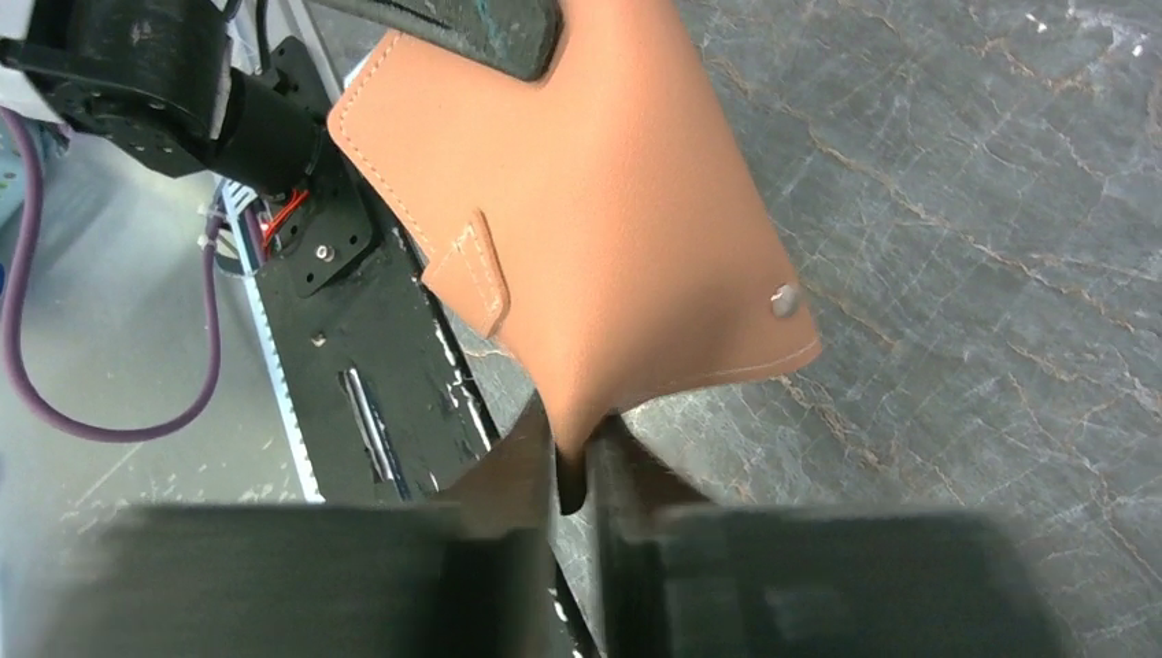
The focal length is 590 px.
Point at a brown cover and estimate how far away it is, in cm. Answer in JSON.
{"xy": [562, 184], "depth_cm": 11.0}
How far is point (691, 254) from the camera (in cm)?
10.9
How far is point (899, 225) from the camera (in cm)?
23.6
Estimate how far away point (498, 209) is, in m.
0.119
